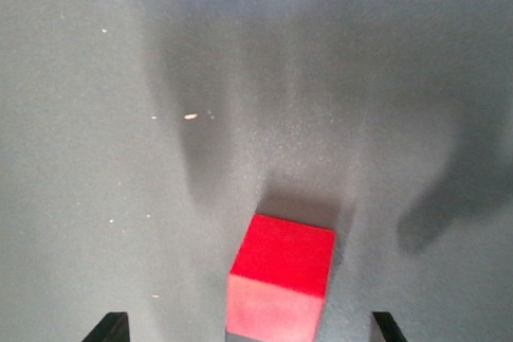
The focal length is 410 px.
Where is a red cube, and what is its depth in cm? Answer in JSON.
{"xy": [278, 276], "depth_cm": 13.7}
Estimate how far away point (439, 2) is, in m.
0.109
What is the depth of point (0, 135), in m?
0.173
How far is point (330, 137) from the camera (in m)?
0.139
